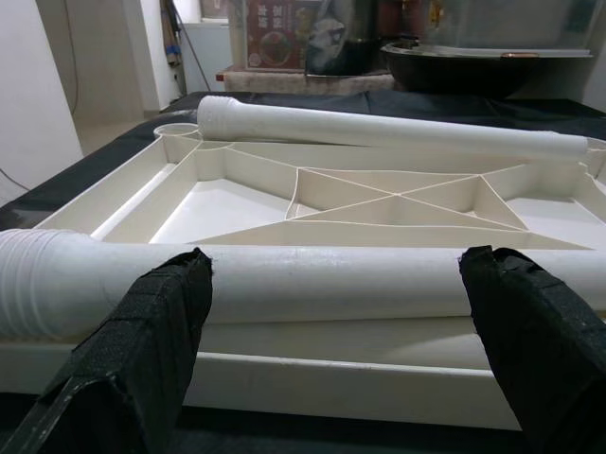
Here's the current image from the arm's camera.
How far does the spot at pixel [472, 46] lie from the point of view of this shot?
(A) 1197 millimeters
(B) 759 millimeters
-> (B)
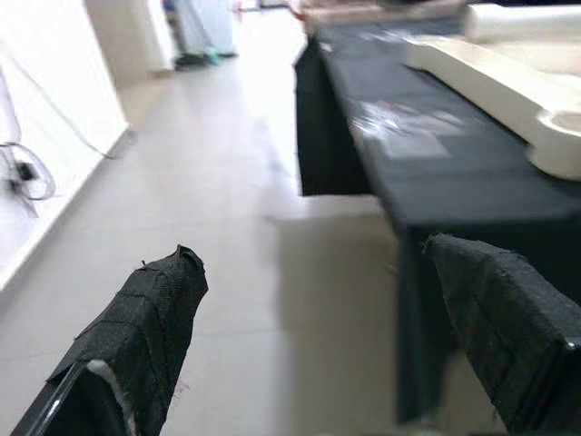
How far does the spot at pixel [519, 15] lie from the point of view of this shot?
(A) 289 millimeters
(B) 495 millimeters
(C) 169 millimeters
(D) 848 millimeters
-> (B)
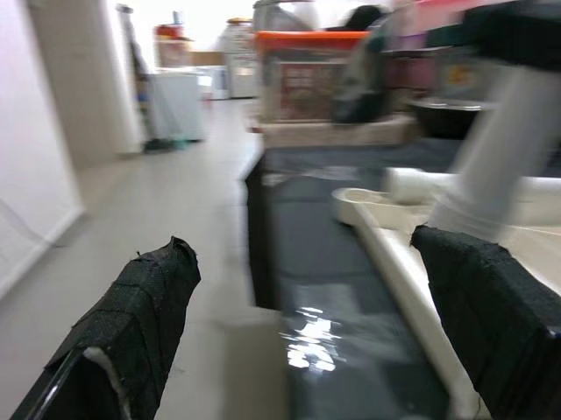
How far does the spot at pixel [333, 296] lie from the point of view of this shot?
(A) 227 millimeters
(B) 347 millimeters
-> (B)
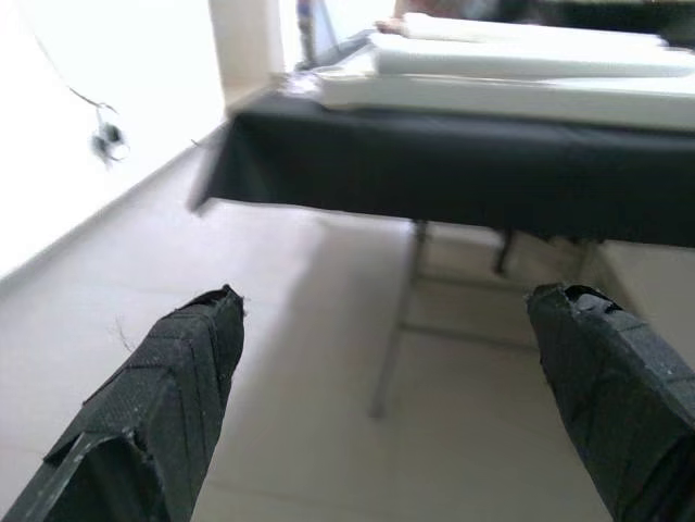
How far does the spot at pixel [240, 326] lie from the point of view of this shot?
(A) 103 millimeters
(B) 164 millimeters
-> (A)
